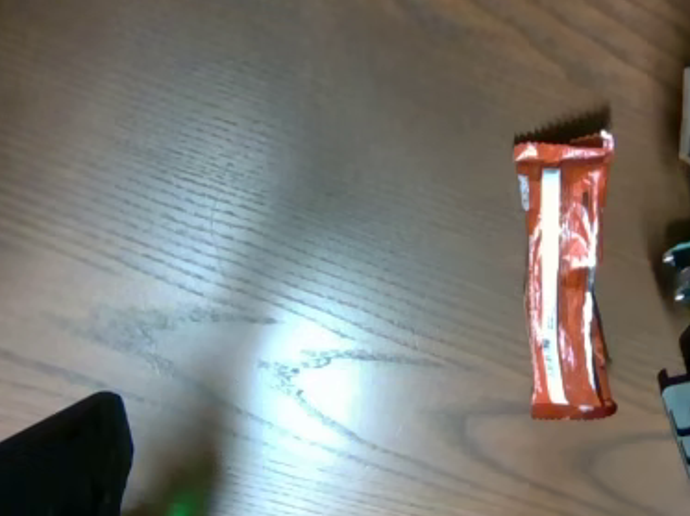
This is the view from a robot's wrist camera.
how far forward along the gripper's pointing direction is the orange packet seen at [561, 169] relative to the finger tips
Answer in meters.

roughly 0.223 m

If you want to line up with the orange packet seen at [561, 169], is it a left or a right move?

right

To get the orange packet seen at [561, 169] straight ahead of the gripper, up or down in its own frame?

down

